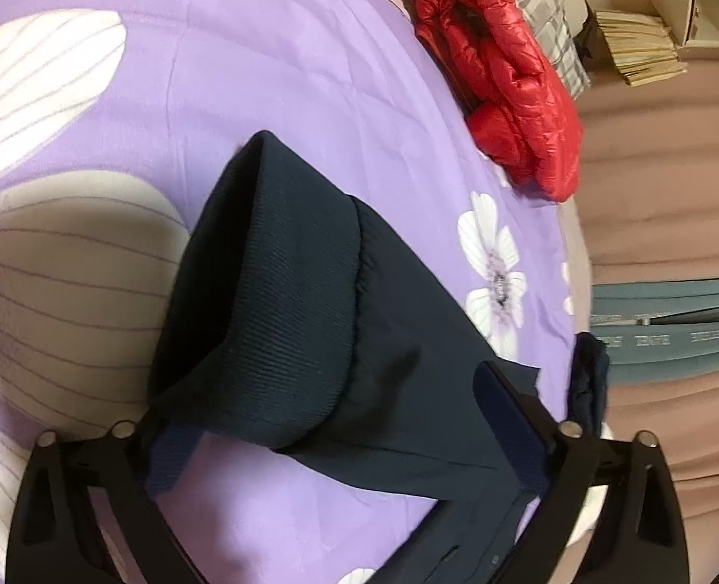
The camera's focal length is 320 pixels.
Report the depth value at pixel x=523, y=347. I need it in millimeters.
about 517 mm
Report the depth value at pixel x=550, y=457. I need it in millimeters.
about 64 mm
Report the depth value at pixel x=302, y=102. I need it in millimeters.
about 159 mm
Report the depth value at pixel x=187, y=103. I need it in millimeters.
about 105 mm
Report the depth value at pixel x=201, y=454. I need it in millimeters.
about 104 mm
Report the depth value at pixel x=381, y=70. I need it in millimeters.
about 233 mm
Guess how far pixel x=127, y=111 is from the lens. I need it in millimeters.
about 83 mm
